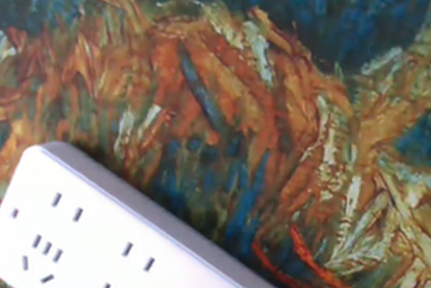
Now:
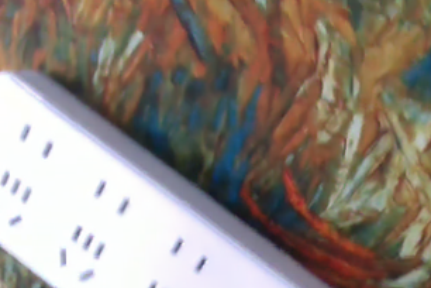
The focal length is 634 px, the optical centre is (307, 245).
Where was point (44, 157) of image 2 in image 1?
[74, 221]
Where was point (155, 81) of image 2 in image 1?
[172, 148]
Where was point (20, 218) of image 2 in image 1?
[52, 276]
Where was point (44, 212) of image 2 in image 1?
[75, 271]
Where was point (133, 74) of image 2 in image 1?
[151, 142]
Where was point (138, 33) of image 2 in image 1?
[156, 106]
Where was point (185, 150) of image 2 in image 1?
[200, 208]
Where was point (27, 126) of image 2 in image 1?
[58, 194]
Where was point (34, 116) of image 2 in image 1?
[64, 184]
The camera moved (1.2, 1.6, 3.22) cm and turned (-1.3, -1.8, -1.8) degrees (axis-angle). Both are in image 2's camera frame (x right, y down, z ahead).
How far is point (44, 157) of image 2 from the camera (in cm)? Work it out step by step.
In image 1: (74, 221)
Lens distortion: small
Corrected for the turn = (74, 221) rotated by (1.3, 1.8, 1.8) degrees = (97, 200)
Shift in x = 97 − 44 = 53 px
Pixels from centre = 97 − 307 = -210 px
Depth = (focal length × move right − pixels from centre × move ahead) / shift = (634 × 1.2 − (-210) × 3.22) / 53 = (760.8 − (-676.2)) / 53 = 1437 / 53 = 27.1 cm
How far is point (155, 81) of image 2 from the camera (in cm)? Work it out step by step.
In image 1: (172, 148)
Lens distortion: small
Corrected for the turn = (172, 148) rotated by (1.3, 1.8, 1.8) degrees = (196, 130)
Shift in y = 130 − 81 = 49 px
Pixels from centre = 130 − 245 = -115 px
Depth = (focal length × move down − pixels from centre × move ahead) / shift = (634 × 1.6 − (-115) × 3.22) / 49 = (1014.4 − (-370.3)) / 49 = 1384.7 / 49 = 28.3 cm
